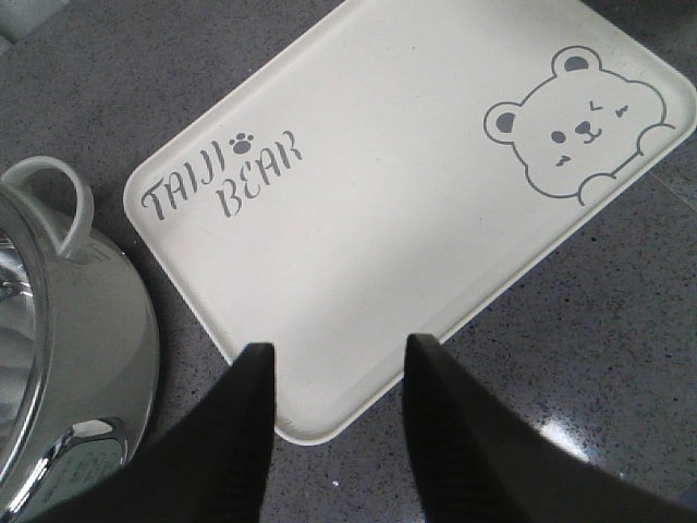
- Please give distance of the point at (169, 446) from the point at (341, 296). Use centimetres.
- They're about 31.7 cm apart.
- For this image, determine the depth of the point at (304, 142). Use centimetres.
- Roughly 43.7 cm from the viewpoint.
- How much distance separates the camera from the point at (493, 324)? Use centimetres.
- 36.8 cm.
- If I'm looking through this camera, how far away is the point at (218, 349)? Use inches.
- 15.7 in, roughly.
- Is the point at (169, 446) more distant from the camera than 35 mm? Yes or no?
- yes
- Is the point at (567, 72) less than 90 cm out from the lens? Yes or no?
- yes
